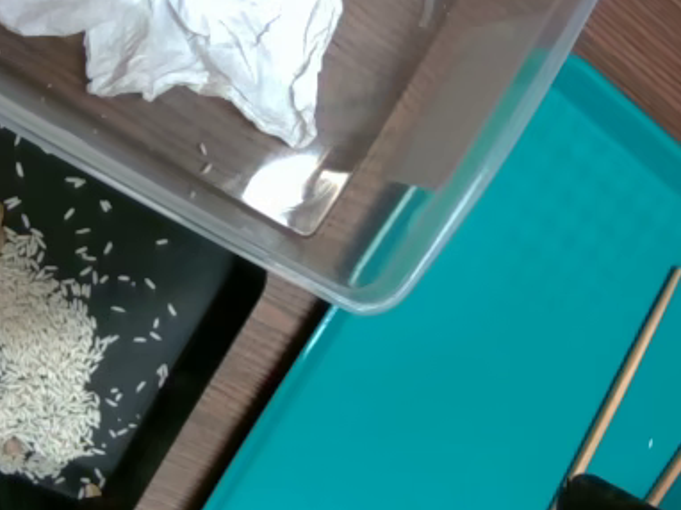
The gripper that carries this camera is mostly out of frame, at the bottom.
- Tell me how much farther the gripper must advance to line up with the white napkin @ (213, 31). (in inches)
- 8.5in from the fingertips.
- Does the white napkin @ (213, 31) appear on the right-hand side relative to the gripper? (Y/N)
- N.
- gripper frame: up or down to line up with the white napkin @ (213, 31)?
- It's up in the gripper's frame.
